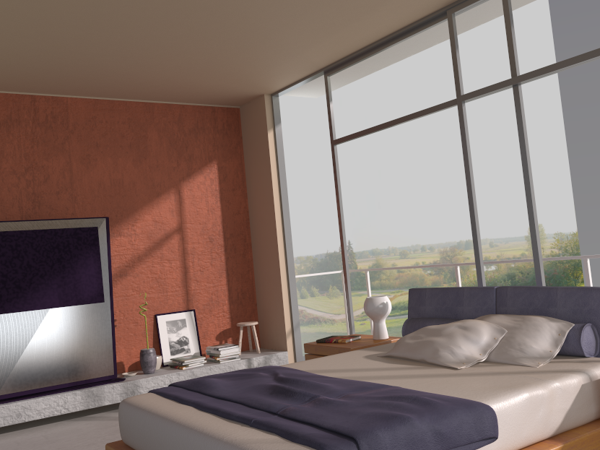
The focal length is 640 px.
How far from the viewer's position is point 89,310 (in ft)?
19.8

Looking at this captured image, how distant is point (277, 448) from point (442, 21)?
3.93 meters

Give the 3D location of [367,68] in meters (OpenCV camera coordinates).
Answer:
(0.70, -1.62, 6.60)

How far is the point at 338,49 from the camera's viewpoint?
19.3 ft

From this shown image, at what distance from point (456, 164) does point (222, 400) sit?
21554 mm

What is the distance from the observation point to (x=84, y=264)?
6.09m

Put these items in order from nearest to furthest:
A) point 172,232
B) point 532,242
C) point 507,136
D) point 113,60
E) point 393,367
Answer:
point 393,367, point 532,242, point 113,60, point 172,232, point 507,136

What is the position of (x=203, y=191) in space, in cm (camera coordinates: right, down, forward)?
(-110, -38, 732)

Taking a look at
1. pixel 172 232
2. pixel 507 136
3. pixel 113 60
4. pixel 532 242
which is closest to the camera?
pixel 532 242

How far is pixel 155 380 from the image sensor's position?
20.3 ft

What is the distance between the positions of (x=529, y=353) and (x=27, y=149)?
5012 mm

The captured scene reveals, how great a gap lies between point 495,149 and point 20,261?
2056 cm

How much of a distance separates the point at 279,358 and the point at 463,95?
352 cm

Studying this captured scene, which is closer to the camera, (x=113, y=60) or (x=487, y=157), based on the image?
(x=113, y=60)

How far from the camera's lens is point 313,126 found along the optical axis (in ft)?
79.6

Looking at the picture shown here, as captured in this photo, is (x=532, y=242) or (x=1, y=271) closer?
(x=532, y=242)

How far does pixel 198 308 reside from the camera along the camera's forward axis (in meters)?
7.15

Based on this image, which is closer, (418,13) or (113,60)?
(418,13)

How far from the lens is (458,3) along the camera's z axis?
496cm

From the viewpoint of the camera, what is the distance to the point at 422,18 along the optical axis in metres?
5.28

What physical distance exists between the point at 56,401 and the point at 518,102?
4583 millimetres

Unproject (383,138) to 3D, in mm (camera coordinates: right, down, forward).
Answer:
(3147, -3257, 23998)

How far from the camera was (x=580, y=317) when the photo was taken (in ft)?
12.4
